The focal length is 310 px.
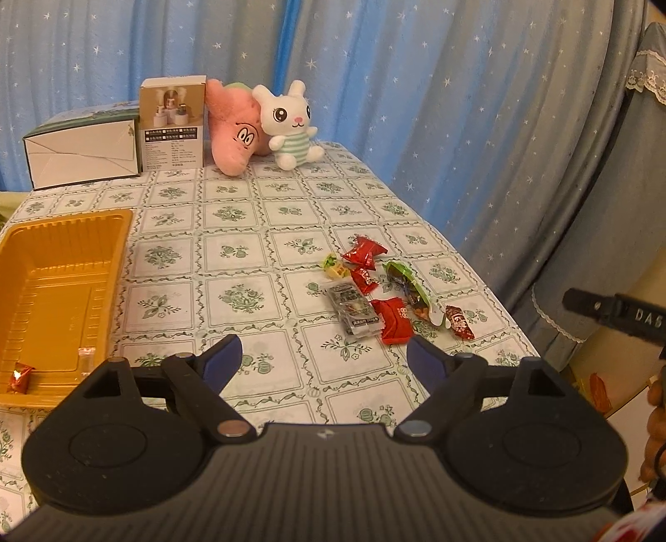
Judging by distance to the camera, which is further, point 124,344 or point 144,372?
point 124,344

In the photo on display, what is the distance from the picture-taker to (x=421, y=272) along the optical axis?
45.5 centimetres

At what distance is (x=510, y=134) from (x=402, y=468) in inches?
46.20

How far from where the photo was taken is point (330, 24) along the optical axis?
23.97 inches

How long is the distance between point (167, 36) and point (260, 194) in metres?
0.583

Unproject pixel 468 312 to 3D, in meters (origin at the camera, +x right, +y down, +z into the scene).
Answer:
(0.203, 0.068, 0.404)

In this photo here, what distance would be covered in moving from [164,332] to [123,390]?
26.3 cm

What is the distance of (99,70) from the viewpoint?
0.595 m

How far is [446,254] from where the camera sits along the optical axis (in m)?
0.504

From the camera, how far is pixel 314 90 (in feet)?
2.393

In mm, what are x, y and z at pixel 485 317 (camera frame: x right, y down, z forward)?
(229, 77, 400)

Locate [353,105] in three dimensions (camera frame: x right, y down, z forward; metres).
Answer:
(0.082, -0.457, 0.818)

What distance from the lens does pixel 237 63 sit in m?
0.643

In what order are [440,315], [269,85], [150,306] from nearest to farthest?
[150,306] < [440,315] < [269,85]

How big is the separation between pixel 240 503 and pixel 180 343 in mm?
292

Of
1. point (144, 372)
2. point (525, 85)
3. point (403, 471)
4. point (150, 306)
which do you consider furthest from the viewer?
point (525, 85)

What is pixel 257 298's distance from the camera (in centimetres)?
36.1

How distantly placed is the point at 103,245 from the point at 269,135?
0.426 metres

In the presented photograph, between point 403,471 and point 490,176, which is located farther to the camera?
point 490,176

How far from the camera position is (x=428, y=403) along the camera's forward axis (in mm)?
69

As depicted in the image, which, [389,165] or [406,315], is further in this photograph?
[389,165]

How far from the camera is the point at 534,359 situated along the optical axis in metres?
0.079

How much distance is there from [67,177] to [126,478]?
677 millimetres
